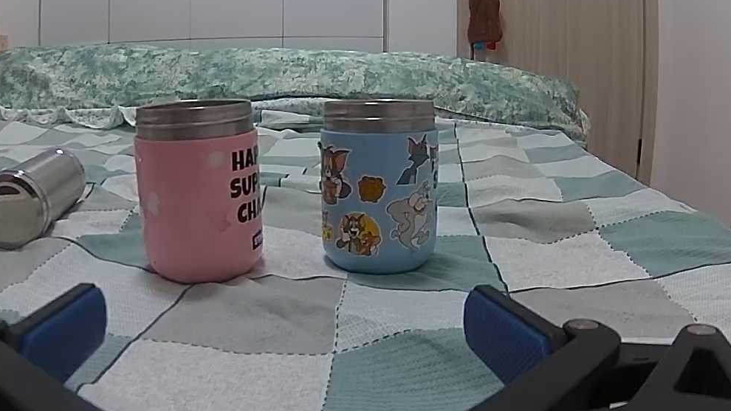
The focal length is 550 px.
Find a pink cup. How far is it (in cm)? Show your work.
Position in the image: (199, 192)
Edge pixels: (138, 195), (260, 187)
Size in pixels = √((260 − 138)² + (195 − 187)²) = 122 px
True size ≈ 7.8 cm
Distance from the camera = focal length × true size / size in pixels = 550 × 7.8 / 122 = 35.2 cm
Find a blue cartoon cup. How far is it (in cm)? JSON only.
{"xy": [379, 184], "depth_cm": 34.1}
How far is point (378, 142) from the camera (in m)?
0.338
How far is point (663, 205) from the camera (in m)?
0.395
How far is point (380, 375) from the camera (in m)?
0.217
